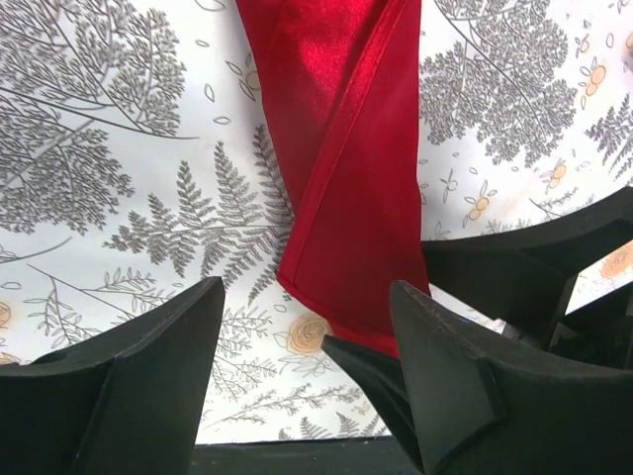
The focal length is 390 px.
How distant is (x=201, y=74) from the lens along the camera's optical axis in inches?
6.06

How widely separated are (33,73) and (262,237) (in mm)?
115

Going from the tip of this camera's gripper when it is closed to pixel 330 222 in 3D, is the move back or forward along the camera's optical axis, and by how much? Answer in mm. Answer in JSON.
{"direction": "forward", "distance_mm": 42}

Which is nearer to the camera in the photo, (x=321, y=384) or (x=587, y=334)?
(x=587, y=334)

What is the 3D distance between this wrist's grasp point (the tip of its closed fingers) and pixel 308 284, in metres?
0.06

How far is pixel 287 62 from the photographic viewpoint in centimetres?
15.5

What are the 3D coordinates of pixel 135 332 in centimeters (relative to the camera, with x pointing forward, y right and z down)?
(9.1, -4.1, 2.1)

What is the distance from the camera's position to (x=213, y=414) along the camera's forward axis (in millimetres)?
264

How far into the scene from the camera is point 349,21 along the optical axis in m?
0.15

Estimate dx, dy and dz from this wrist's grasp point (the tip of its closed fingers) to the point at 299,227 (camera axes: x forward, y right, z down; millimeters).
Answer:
(45, -3, -25)

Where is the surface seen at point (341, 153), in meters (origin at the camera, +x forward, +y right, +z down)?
(0.176, 0.015, -0.039)

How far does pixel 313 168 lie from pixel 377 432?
0.923ft

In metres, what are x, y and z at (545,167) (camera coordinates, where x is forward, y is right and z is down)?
(0.248, 0.153, -0.047)

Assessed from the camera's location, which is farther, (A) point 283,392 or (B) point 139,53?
(A) point 283,392

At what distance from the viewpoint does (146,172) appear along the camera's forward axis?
167 millimetres

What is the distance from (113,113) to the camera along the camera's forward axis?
0.15 meters

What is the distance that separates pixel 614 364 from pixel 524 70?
0.16 metres

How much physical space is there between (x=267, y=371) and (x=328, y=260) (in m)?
0.10

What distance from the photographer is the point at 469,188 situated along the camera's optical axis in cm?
23.5

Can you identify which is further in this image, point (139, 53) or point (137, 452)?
point (139, 53)

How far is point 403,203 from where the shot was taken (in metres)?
0.20

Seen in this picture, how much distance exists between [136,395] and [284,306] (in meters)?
0.16

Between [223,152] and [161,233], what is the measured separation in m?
0.05

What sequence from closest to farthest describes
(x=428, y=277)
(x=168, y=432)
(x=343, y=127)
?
(x=168, y=432) < (x=343, y=127) < (x=428, y=277)

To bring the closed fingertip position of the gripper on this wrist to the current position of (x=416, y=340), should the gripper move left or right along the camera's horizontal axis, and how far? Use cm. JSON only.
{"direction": "right", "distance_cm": 3.2}

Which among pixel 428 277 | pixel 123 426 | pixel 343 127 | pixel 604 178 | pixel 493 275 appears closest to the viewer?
pixel 123 426

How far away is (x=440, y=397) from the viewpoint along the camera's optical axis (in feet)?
0.30
